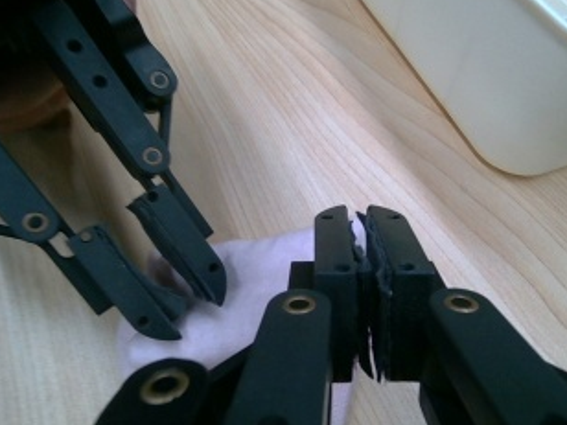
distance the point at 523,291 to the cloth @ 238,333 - 11.9 centimeters
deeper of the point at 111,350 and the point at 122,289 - the point at 111,350
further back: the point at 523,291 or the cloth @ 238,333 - the point at 523,291
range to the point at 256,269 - 13.3 centimeters
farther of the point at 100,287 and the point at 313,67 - the point at 313,67
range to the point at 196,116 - 20.2 centimeters
